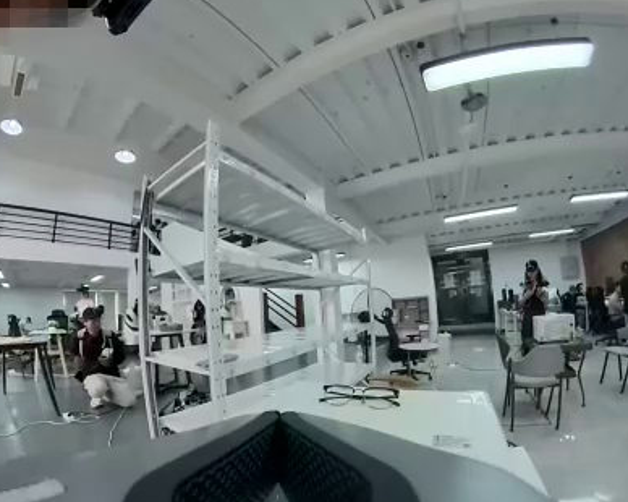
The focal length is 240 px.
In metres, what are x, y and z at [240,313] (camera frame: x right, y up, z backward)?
(-1.389, -1.159, -4.357)

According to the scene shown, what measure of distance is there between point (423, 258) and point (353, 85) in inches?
165.86

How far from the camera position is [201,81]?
1574mm

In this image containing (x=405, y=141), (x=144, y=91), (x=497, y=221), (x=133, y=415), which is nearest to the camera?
(x=144, y=91)

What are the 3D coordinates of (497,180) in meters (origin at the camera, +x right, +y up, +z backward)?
(2.796, 1.153, -3.356)

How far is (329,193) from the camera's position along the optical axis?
10.436 feet

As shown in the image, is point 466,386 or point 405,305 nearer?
point 466,386

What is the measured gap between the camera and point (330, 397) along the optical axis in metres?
0.415

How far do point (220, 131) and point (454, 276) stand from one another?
5199 millimetres

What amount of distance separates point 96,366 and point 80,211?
17.239 feet

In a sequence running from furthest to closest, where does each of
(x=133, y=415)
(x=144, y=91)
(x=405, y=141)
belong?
1. (x=405, y=141)
2. (x=133, y=415)
3. (x=144, y=91)

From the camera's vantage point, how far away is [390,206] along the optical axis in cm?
433.7

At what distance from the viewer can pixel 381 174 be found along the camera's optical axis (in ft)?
10.460

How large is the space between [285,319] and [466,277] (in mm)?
4211

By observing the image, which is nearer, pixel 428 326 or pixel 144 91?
pixel 144 91

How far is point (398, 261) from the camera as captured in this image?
5436 millimetres

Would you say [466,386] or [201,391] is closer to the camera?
[201,391]

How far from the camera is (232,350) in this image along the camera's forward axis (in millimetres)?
1040

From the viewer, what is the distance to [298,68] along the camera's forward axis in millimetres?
1522

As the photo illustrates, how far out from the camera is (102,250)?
5.047 metres

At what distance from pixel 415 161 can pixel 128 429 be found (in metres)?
4.063

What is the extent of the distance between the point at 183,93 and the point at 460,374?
15.062 feet

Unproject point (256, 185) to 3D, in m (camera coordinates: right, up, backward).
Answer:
(-0.276, 0.328, -1.185)
